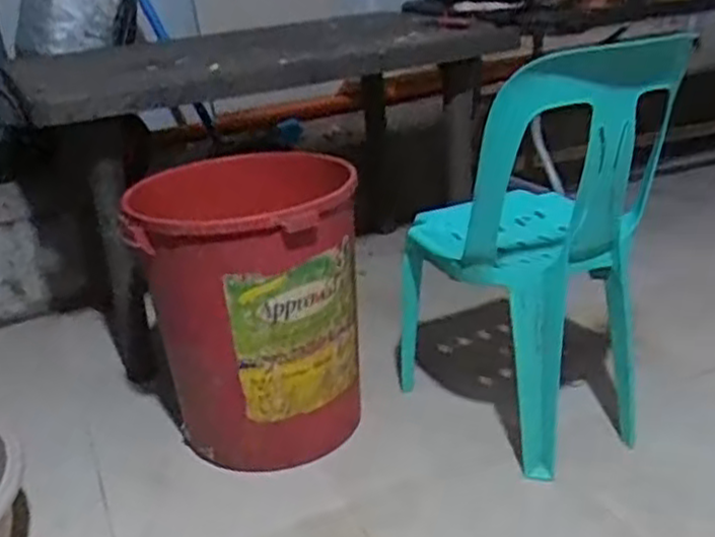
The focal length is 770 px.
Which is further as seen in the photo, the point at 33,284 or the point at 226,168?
the point at 33,284

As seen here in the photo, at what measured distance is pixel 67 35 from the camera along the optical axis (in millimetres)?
2094

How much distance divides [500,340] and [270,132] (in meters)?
0.982

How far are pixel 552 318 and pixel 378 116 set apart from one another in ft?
4.256

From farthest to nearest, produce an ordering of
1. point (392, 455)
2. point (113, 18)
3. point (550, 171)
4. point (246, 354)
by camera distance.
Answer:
point (550, 171) > point (113, 18) > point (392, 455) > point (246, 354)

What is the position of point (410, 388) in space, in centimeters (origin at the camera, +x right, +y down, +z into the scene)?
(11.9, 27.0, 172.8)

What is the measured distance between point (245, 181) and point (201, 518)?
0.640m

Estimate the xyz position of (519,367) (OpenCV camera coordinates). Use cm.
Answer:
(30.3, 18.6, 143.0)

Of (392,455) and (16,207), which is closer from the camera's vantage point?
(392,455)

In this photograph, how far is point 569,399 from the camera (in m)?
1.653

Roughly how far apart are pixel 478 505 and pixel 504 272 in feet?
1.432

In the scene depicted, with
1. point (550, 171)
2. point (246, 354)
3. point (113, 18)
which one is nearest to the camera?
point (246, 354)

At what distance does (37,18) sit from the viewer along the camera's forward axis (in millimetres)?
2194

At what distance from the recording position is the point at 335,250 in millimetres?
1384

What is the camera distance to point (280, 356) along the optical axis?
1402mm

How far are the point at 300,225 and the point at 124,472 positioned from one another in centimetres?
57.5

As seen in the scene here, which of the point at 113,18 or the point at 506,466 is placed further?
the point at 113,18

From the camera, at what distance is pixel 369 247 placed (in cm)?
241.3

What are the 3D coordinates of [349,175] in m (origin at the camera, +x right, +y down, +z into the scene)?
(-0.016, -0.187, 1.539)

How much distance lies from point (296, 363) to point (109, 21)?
1.311 m

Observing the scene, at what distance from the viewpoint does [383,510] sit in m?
1.417

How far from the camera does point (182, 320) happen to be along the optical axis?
4.649 ft

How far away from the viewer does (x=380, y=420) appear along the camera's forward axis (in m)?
1.626
